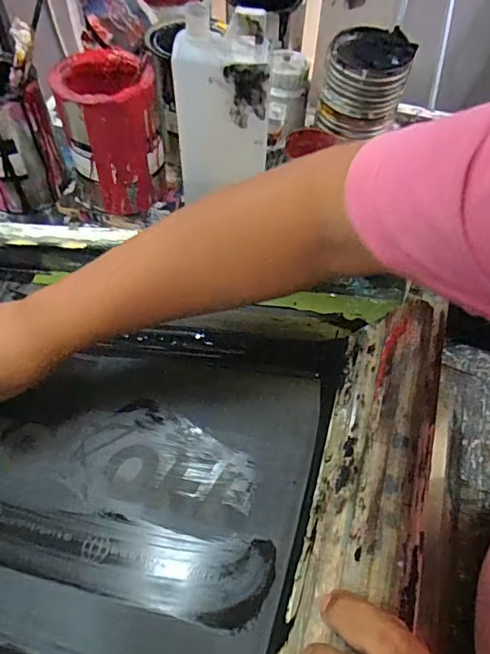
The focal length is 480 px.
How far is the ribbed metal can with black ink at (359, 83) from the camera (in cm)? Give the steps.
Opposite edges: (379, 27), (342, 140)
Physical size ≈ 15.3 cm
Size in the image = √((379 - 342)² + (140 - 27)²) = 119 px
Distance from the camera = focal length × physical size / size in the image = 480 × 15.3 / 119 = 61.7 cm
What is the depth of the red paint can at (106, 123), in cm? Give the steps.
Opposite edges: (103, 48), (122, 218)
Physical size ≈ 20.3 cm
Size in the image = √((122 - 103)² + (218 - 48)²) = 171 px
Distance from the camera = focal length × physical size / size in the image = 480 × 20.3 / 171 = 57.0 cm
